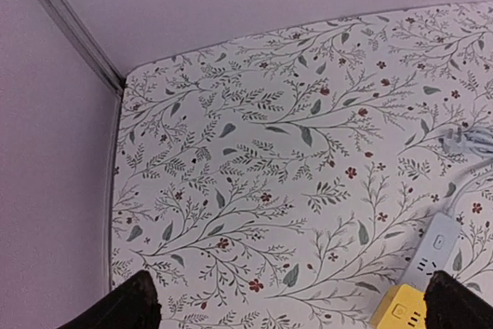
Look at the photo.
If the photo is trimmed a little at a time from the top, which of the yellow plug or the adapter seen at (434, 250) gets cut off first?
1. the adapter
2. the yellow plug
Answer: 1
A scan reads the image's pixels row by row starting from the bottom. Which does it reach first, the yellow plug or the adapter?
1. the adapter
2. the yellow plug
Answer: 2
